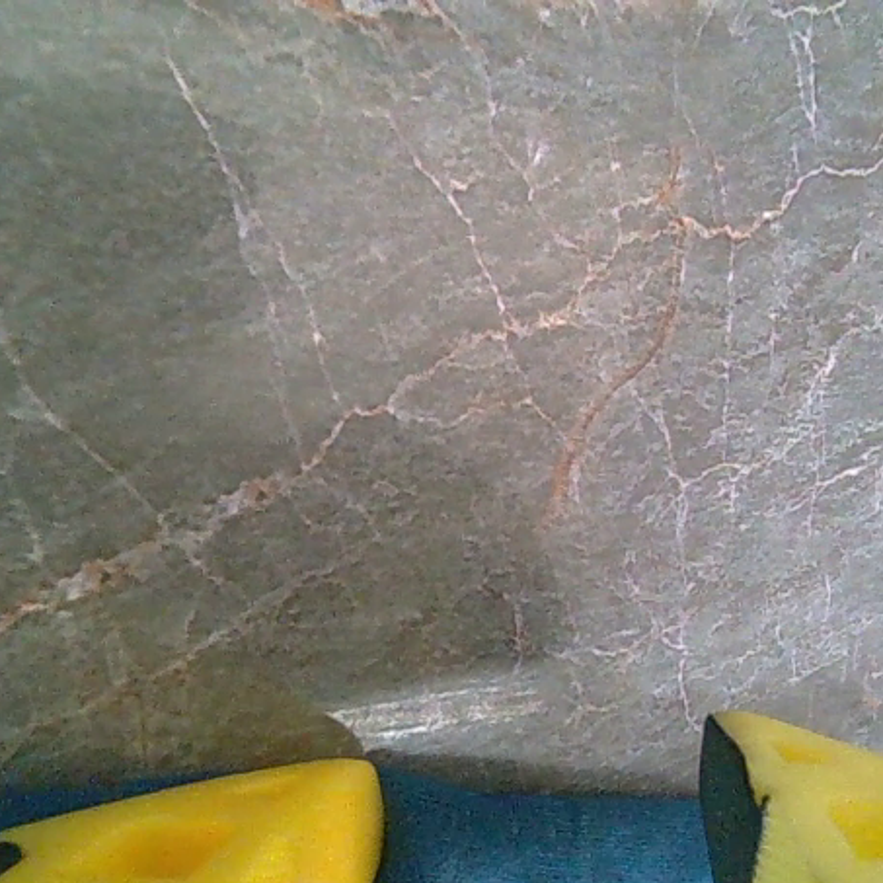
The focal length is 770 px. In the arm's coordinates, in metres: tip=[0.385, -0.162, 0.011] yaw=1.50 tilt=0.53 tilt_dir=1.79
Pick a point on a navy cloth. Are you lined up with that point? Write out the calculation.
Navy cloth: pixel (509, 866)
Spot straight below the gripper: (493, 722)
Offset right in the picture ≈ -0.002 m
Offset up in the picture ≈ -0.014 m
Picture right, in the arm's axes = (cos(yaw), sin(yaw)) = (cos(1.50), sin(1.50)) = (0.071, 0.997)
Picture up, in the arm's axes = (-sin(yaw), cos(yaw)) = (-0.997, 0.071)
Move = offset right · picture right + offset up · picture up = -0.002 · (0.071, 0.997) + (-0.014) · (-0.997, 0.071) = (0.014, -0.003) m
Goal = tip + move = (0.385, -0.162) + (0.014, -0.003) = (0.399, -0.165) m
Distance to move = √(0.014² + (-0.003)²) = 0.014 m
Lined up (within 0.02 m)? 0.014 < 0.02, so yes
